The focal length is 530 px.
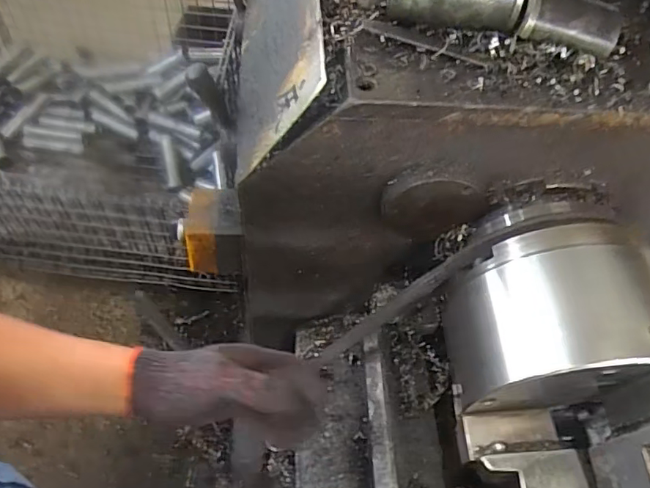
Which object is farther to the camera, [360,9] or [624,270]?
[360,9]

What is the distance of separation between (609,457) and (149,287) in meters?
1.237

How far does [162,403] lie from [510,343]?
0.934 ft

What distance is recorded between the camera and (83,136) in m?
1.643

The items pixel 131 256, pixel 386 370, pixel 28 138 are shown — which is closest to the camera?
pixel 386 370

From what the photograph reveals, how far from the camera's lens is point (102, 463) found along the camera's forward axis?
1321 millimetres

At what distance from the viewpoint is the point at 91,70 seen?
1.665 meters

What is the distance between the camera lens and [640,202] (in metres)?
0.539

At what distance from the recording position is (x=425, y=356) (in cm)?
62.9

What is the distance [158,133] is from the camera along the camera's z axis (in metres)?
1.680

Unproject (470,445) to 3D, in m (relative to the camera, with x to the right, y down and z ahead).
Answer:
(0.121, 0.167, 0.444)

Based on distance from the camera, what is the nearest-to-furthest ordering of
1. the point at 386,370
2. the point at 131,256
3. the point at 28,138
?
the point at 386,370
the point at 131,256
the point at 28,138

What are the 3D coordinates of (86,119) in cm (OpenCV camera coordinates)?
(-75.3, -39.2, 165.2)

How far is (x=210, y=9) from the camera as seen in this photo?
1564mm

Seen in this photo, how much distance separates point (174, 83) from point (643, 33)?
1435mm

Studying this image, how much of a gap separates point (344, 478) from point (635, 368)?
35.4 centimetres

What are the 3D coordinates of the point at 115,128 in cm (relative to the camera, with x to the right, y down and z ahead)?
(-67.0, -37.0, 167.1)

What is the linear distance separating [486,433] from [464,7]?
0.354 metres

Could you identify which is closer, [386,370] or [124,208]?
[386,370]

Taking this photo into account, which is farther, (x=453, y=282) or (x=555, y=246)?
(x=453, y=282)

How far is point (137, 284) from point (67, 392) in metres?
1.016

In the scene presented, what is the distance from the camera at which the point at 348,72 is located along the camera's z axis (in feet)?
1.397

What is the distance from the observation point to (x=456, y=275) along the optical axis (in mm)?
495
